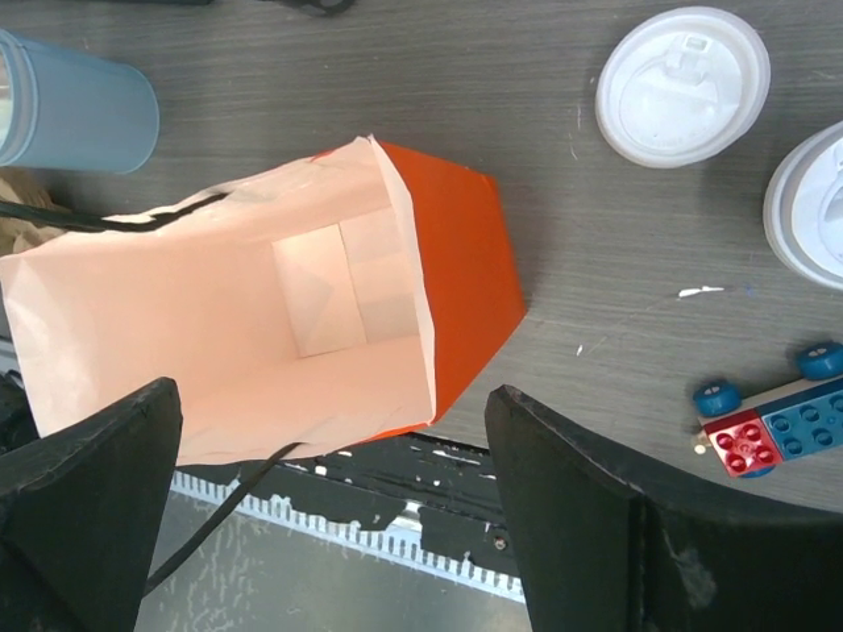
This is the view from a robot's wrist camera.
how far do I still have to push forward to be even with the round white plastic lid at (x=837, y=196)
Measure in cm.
About 14.0cm, forward only.
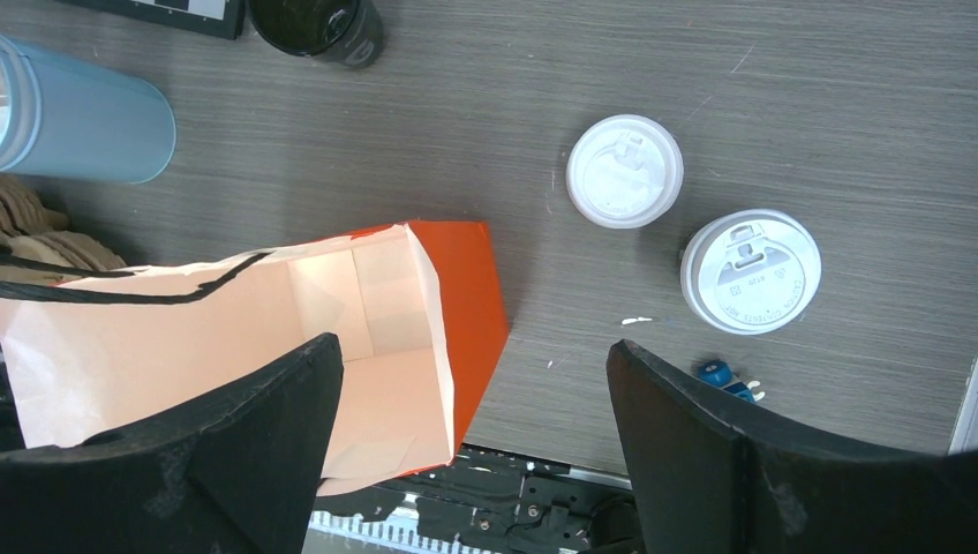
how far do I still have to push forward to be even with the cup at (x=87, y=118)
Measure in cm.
About 28.5cm, forward only.
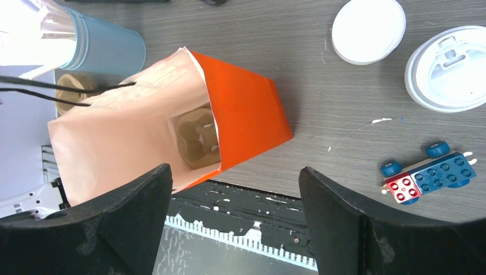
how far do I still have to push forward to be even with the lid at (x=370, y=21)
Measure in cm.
About 27.0cm, forward only.
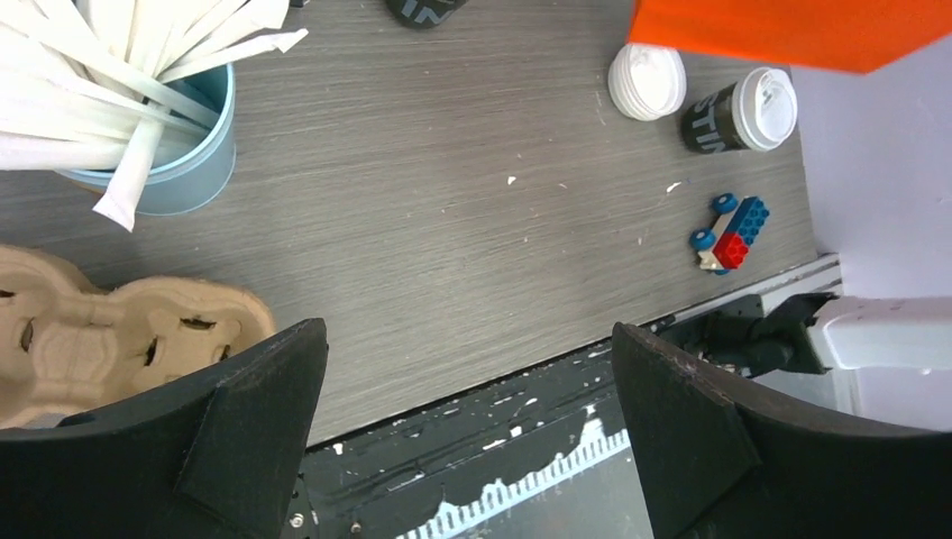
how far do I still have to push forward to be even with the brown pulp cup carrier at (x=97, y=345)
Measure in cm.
About 6.5cm, forward only.
